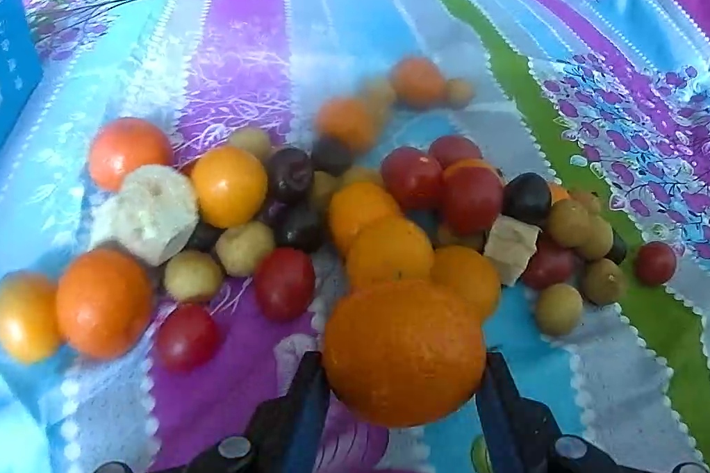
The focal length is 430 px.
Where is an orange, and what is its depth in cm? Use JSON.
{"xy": [401, 344], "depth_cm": 9.6}
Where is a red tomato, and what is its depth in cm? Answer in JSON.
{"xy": [285, 276], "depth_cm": 16.6}
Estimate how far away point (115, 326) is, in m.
0.132
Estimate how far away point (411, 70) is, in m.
0.267
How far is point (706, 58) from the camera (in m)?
0.417
